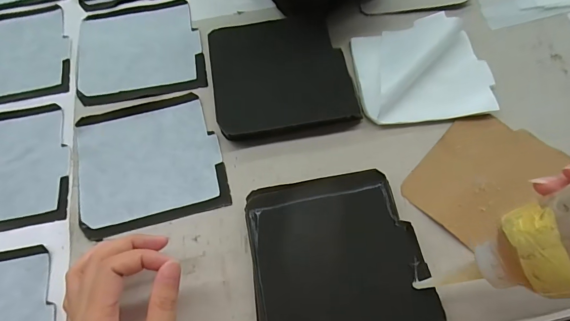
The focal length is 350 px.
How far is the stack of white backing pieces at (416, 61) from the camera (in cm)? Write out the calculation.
Edges: (357, 89), (489, 66)
True size ~ 13.5 cm
Apparent size = sqrt((489 - 357)**2 + (89 - 66)**2) = 134 px
Depth = focal length * true size / apparent size = 350 * 13.5 / 134 = 35.3 cm
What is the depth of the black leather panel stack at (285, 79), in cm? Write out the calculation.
Edges: (213, 87), (347, 66)
True size ~ 14.0 cm
Apparent size = sqrt((347 - 213)**2 + (87 - 66)**2) = 136 px
Depth = focal length * true size / apparent size = 350 * 14.0 / 136 = 36.0 cm
